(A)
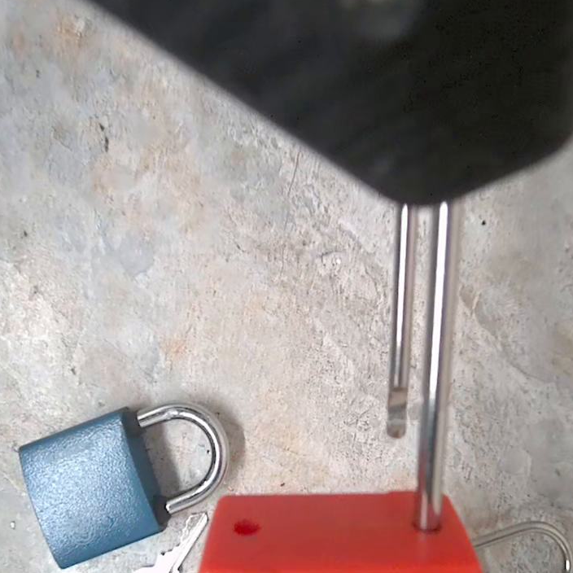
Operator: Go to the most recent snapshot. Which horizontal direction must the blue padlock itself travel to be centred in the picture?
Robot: right
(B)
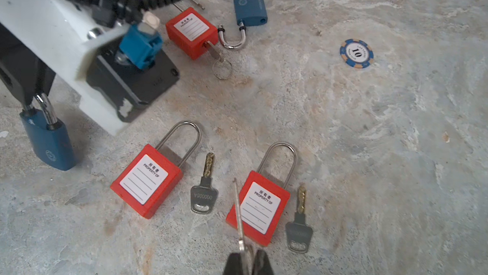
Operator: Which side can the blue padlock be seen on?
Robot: left
